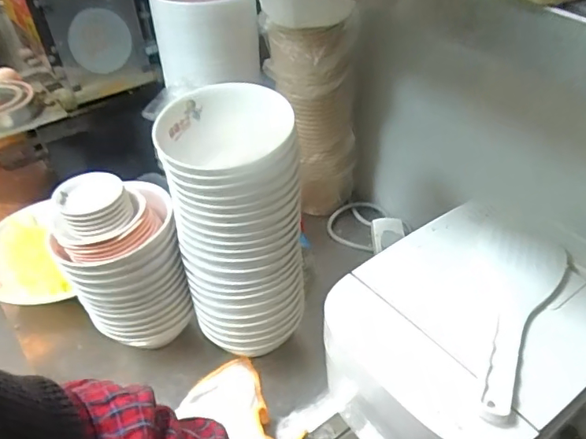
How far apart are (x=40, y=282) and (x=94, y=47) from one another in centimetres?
35.2

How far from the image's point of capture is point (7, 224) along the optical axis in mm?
835

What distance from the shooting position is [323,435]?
0.610 m

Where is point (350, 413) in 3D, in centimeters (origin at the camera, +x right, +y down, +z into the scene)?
(7.3, 24.8, 63.5)

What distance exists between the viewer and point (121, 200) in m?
0.575

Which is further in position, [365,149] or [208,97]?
[365,149]

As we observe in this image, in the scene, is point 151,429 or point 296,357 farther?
point 296,357

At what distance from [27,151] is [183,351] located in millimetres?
498

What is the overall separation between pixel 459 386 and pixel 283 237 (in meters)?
0.243

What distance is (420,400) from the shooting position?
43.0 cm

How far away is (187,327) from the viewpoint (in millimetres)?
722

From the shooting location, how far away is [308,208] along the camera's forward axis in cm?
92.7

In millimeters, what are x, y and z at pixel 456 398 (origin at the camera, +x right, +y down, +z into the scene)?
(140, 154, 423)

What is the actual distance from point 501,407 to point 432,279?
15.5 centimetres

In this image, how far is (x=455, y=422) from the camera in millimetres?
412

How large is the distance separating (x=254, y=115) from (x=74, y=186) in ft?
0.726

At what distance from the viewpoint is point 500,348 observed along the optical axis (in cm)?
44.8

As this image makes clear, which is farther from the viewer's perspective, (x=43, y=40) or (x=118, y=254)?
(x=43, y=40)

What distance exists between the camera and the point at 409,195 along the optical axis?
89.8cm

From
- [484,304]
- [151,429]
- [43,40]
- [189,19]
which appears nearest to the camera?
[151,429]

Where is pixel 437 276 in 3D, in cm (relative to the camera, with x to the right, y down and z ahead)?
(15.3, 6.0, 52.6)

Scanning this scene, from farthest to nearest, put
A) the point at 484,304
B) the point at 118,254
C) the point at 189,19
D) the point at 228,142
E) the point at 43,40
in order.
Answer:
the point at 43,40, the point at 189,19, the point at 228,142, the point at 118,254, the point at 484,304

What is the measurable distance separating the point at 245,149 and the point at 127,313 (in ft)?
0.821
